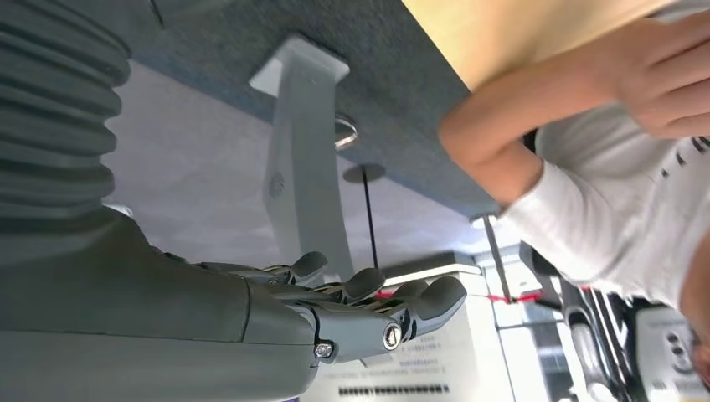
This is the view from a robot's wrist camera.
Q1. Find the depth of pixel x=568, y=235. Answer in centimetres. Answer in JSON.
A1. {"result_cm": 48.7}

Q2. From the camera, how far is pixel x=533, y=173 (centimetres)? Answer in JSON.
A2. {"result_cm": 46.3}

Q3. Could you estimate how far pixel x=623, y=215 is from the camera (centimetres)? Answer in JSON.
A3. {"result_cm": 48.8}

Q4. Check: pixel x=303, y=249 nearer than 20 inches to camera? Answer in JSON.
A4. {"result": false}

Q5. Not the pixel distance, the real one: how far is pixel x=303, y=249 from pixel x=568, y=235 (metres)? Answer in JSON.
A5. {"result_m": 0.624}

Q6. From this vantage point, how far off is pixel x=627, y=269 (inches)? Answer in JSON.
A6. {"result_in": 19.3}

